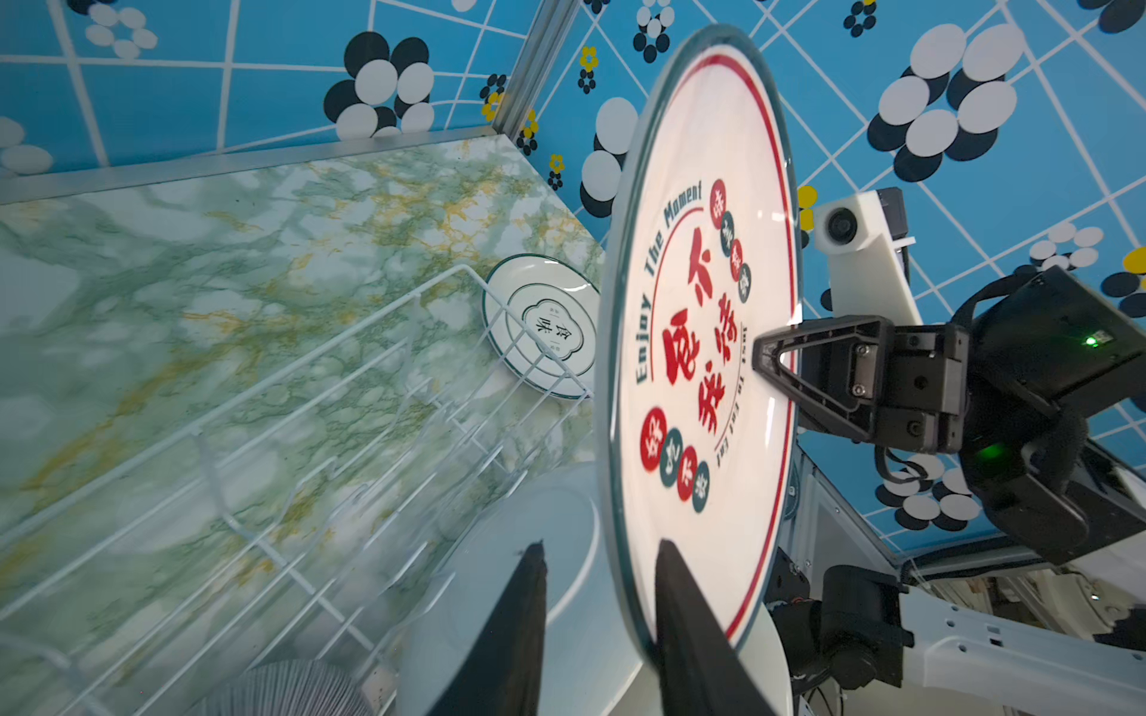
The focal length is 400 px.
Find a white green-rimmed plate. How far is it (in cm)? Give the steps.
Location: (551, 296)
Edge pixels: (533, 386), (547, 256)
Size in pixels = √((547 − 533)² + (386 − 256)²) = 131 px
Actual size ≈ 17.3 cm
Distance = focal length × actual size / size in pixels = 400 × 17.3 / 131 = 52.8 cm
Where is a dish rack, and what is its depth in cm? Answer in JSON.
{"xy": [264, 543], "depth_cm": 27.1}
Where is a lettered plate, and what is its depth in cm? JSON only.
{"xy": [694, 426], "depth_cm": 14.5}
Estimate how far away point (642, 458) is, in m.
0.11
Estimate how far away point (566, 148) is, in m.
0.71
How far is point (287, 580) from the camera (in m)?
0.27
